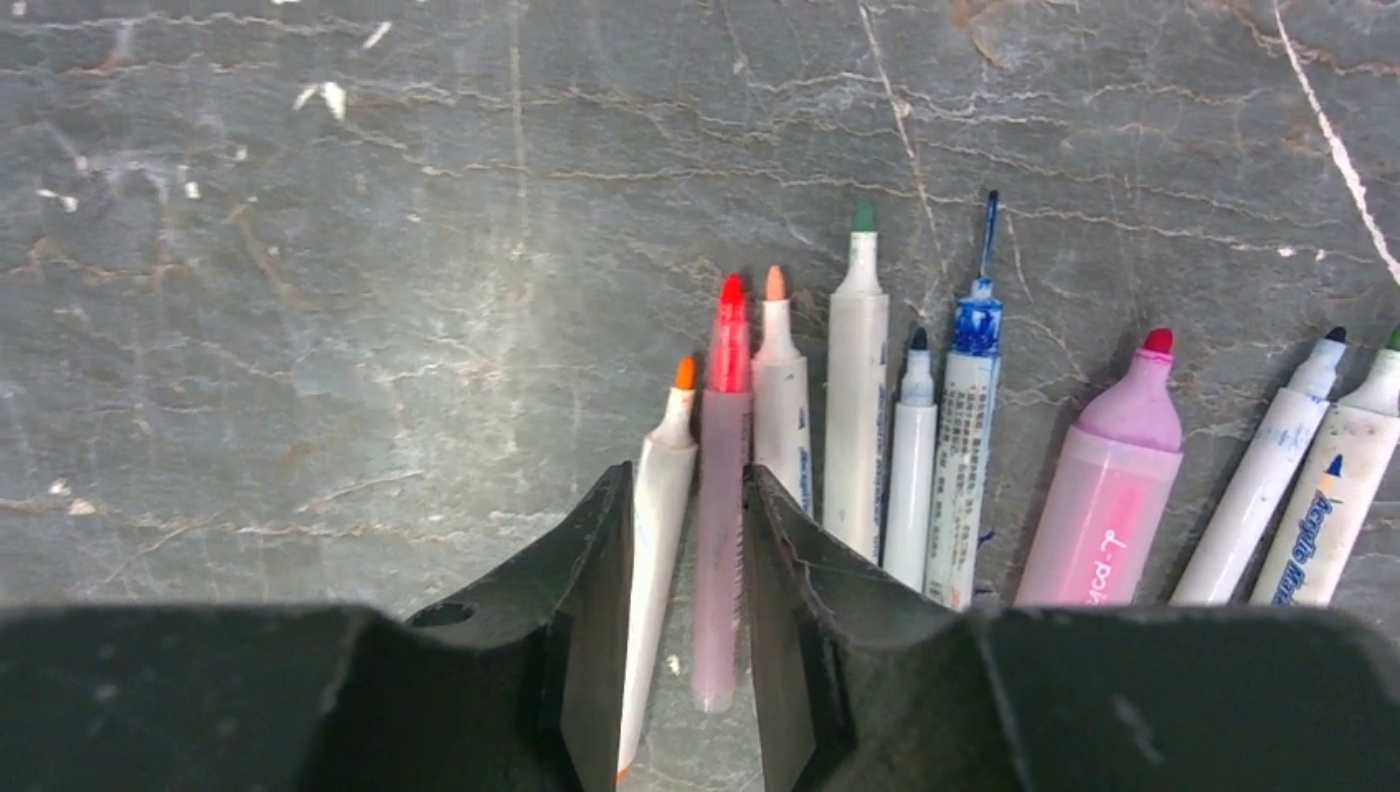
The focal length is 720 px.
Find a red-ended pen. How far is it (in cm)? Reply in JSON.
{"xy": [727, 400], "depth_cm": 16.0}
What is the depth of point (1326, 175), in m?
0.150
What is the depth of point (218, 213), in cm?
16.9
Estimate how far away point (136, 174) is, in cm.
16.8
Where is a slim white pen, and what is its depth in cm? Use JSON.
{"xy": [1295, 413], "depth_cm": 15.3}
